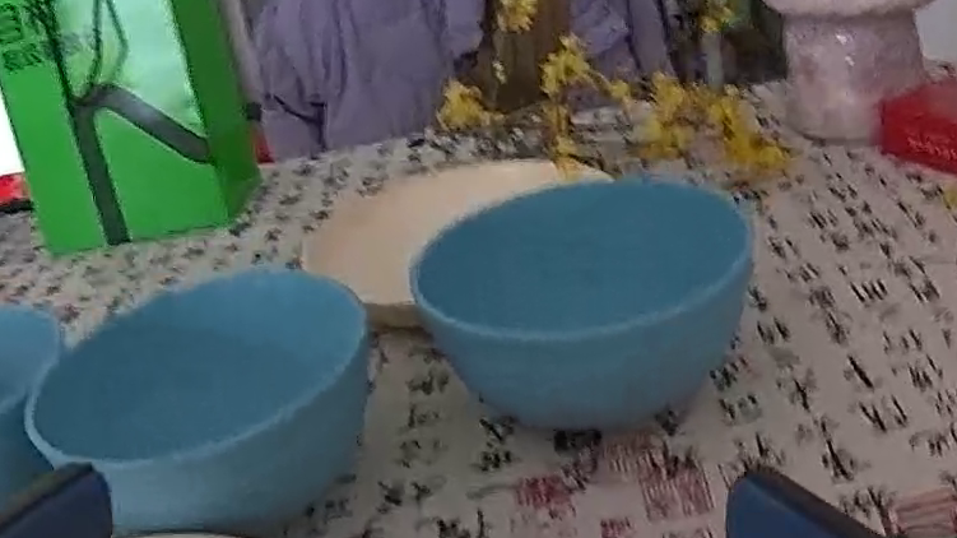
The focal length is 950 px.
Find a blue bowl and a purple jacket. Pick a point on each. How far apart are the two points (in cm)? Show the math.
Blue bowl: at (619, 270), depth ≈ 47.0 cm
Purple jacket: at (379, 5), depth ≈ 135.8 cm
Difference across the image ≈ 40.3 cm
Depth difference = 135.8 - 47.0 = 88.8 cm
Straight-line distance = sqrt(difference across the image^2 + depth difference^2) = sqrt(40.3^2 + 88.8^2) = 97.5 cm
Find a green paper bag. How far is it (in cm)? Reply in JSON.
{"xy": [96, 5], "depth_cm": 70.2}
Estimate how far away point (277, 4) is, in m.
1.411
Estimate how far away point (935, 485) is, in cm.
32.2
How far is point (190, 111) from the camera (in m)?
0.731
